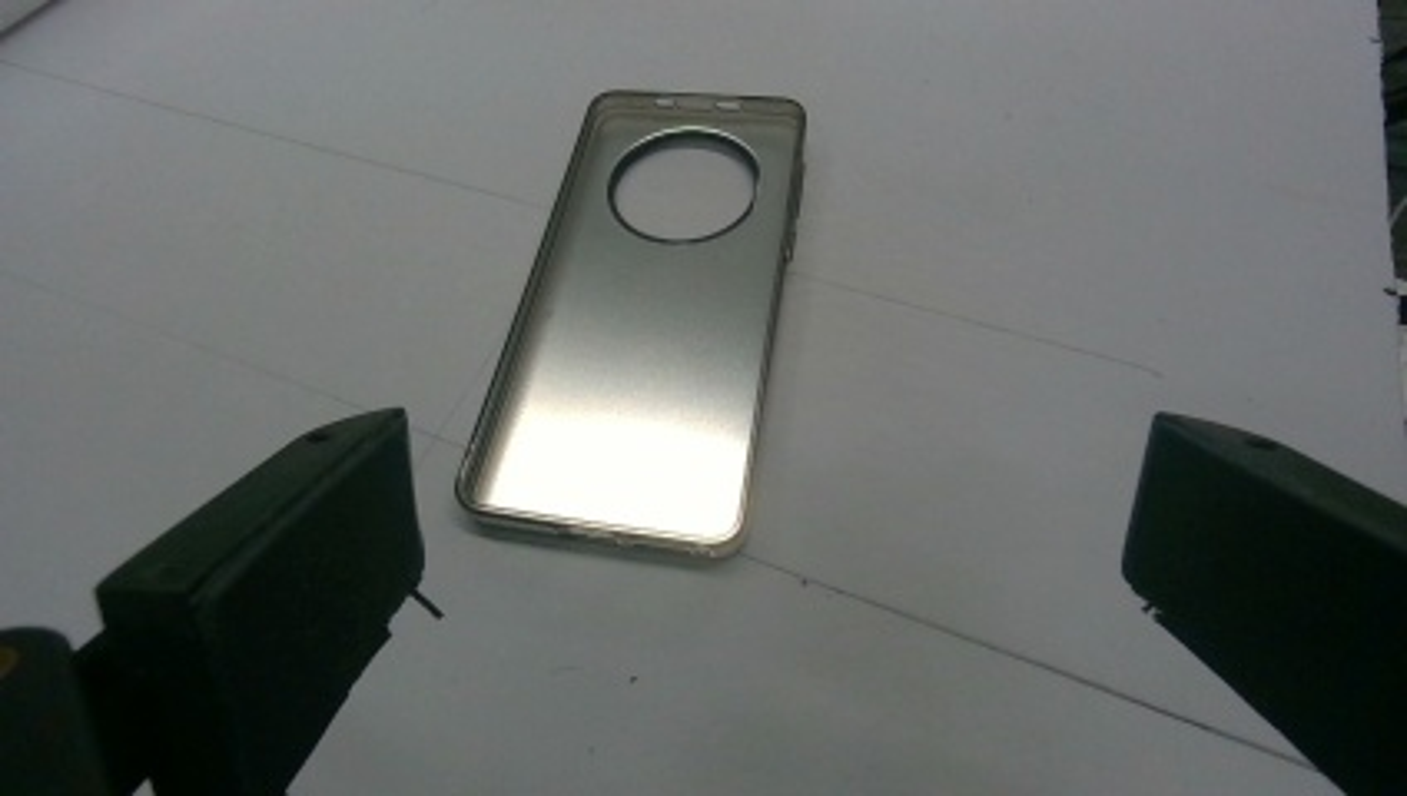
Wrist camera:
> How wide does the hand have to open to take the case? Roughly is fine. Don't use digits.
eight centimetres
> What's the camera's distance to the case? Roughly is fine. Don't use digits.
twenty-three centimetres
